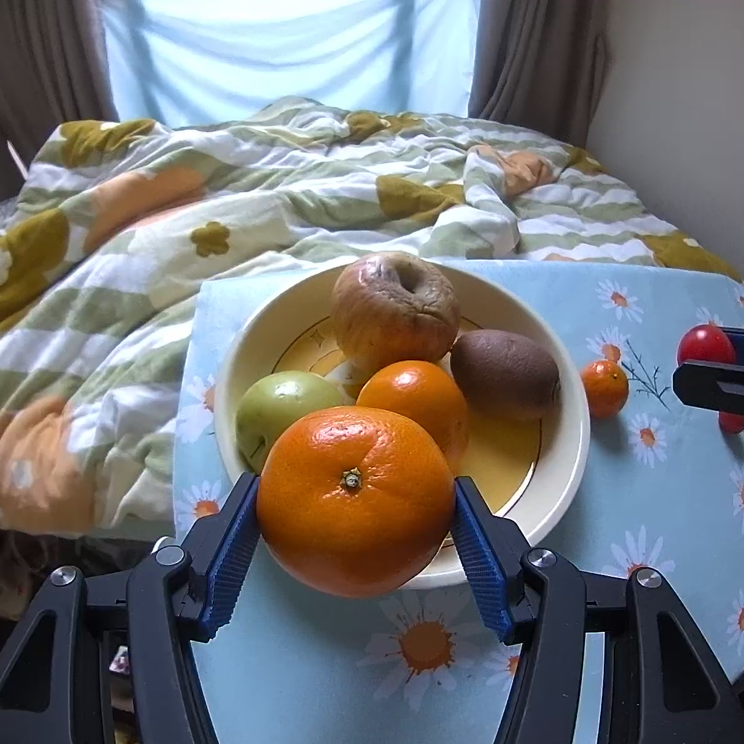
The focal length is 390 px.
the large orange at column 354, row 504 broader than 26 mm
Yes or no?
Yes.

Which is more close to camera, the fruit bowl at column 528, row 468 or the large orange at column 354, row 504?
large orange

